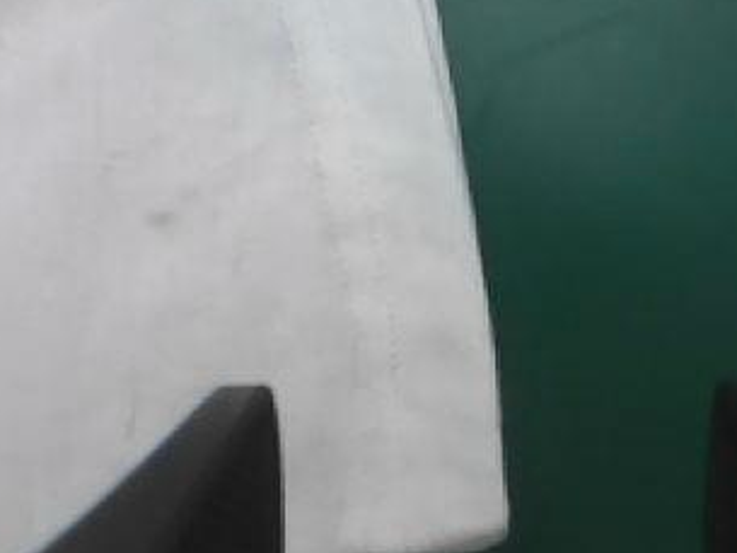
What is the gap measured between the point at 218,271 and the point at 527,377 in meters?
0.054

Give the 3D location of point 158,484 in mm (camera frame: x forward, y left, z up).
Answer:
(99, 16, -16)

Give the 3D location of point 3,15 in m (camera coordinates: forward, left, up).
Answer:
(0.184, 0.054, 0.040)

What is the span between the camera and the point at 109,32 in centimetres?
18.5

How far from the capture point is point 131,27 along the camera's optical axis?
0.607ft

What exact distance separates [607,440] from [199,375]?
0.068 meters

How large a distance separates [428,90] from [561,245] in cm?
3.4

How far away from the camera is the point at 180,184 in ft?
0.624

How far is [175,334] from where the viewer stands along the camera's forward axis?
0.641 feet

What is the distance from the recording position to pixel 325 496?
20.2cm

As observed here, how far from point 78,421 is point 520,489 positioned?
0.237 ft

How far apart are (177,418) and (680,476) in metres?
0.084

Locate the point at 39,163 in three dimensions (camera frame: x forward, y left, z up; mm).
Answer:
(188, 50, 18)

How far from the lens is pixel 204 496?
0.096 m

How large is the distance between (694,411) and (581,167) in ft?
0.154

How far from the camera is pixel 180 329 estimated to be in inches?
7.69

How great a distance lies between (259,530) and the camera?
113 mm

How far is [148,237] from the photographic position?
19.2cm
